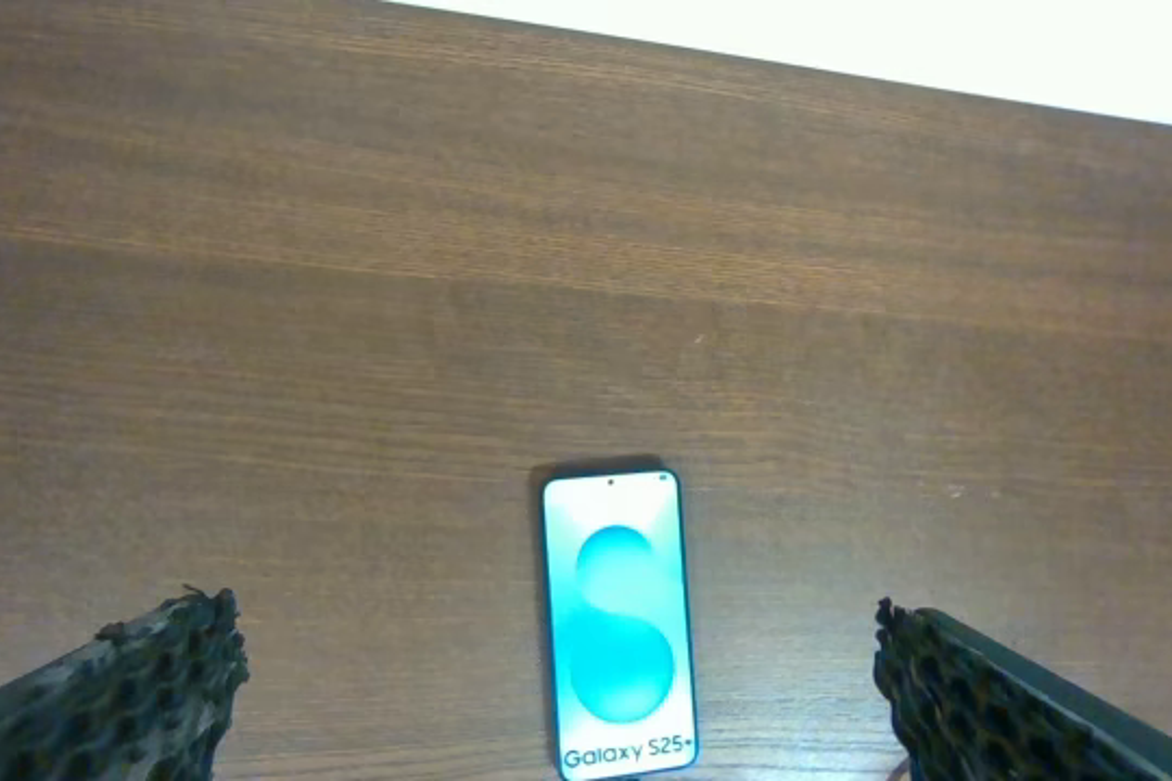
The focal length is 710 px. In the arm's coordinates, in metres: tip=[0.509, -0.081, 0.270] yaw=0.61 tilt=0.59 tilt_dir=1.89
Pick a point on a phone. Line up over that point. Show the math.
Phone: at (617, 625)
Where the gripper would land: (472, 511)
Offset right in the picture ≈ 0.076 m
Offset up in the picture ≈ -0.059 m
Picture right, in the arm's axes = (cos(yaw), sin(yaw)) = (cos(0.61), sin(0.61)) = (0.820, 0.573)
Picture up, in the arm's axes = (-sin(yaw), cos(yaw)) = (-0.573, 0.820)
Move = offset right · picture right + offset up · picture up = 0.076 · (0.820, 0.573) + (-0.059) · (-0.573, 0.820) = (0.096, -0.005) m
New position = tip + move = (0.509, -0.081) + (0.096, -0.005) = (0.605, -0.086) m
Distance to move = √(0.096² + (-0.005)²) = 0.096 m
Lined up to begin with (within 0.02 m)? 0.096 ≥ 0.02, so no
